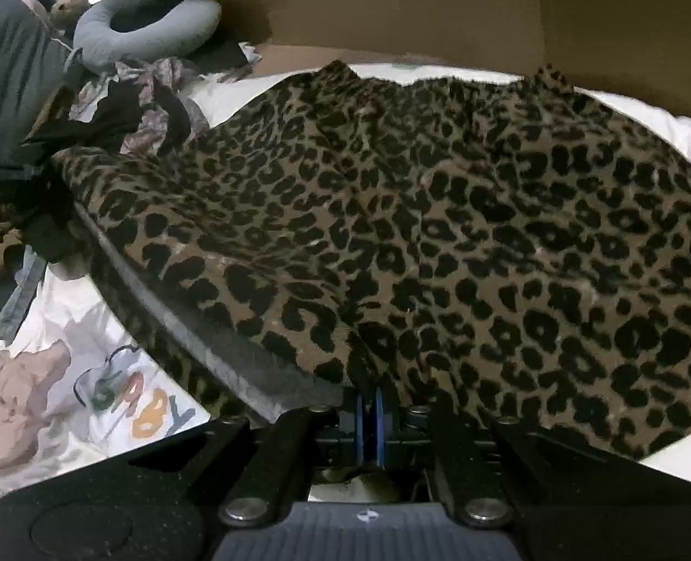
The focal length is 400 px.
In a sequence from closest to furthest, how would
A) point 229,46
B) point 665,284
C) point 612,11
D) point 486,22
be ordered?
1. point 665,284
2. point 612,11
3. point 486,22
4. point 229,46

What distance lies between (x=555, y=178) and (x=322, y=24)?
0.54 metres

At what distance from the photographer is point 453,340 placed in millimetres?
246

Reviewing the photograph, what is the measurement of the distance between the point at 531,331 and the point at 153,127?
499mm

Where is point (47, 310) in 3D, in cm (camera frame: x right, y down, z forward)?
(-37.6, 3.3, 41.8)

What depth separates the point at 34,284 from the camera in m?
0.44

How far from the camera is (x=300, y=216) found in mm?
337

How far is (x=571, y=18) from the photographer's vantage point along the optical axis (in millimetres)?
339

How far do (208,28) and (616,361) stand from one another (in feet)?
2.45

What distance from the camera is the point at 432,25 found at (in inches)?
19.52

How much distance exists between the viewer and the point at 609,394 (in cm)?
20.1

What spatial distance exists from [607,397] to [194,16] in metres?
0.78

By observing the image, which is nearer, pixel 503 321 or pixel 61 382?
pixel 503 321

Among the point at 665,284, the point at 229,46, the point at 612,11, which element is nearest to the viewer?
the point at 665,284

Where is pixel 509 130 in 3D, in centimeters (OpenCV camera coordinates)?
(13.7, -13.0, 31.4)

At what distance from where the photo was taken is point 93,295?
0.41 meters

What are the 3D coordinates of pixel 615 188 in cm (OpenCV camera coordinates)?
(20.4, -7.3, 26.0)

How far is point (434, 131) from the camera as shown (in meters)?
0.37

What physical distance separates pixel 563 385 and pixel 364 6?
0.60 meters

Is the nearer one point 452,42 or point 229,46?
point 452,42

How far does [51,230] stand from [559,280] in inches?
21.43

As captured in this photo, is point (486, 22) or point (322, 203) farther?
point (486, 22)

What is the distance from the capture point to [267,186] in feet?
1.23
